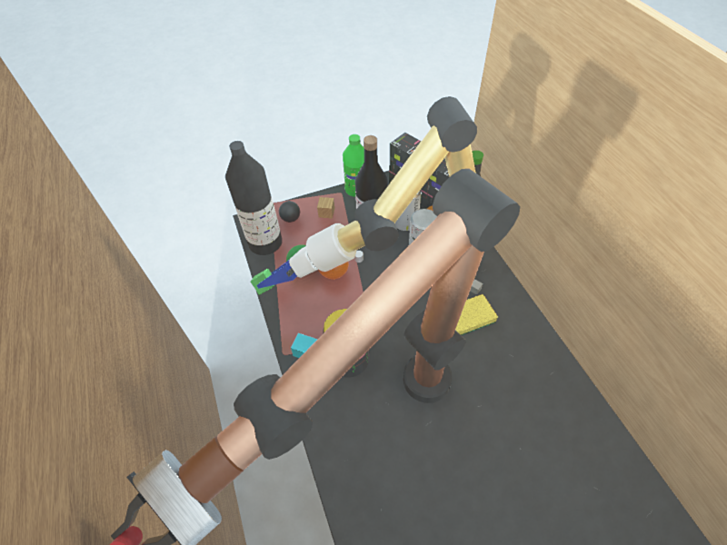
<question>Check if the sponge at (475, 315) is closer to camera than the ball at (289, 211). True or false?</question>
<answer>true</answer>
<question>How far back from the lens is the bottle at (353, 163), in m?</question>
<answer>1.23</answer>
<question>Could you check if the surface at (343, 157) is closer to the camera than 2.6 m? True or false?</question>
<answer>true</answer>
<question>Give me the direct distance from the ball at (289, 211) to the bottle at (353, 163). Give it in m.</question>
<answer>0.21</answer>
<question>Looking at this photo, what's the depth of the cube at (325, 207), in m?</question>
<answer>1.25</answer>
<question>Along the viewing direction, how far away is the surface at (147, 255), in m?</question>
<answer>2.22</answer>
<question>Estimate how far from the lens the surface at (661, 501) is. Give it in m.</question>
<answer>0.85</answer>
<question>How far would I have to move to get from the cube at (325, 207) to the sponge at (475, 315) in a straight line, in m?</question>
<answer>0.48</answer>
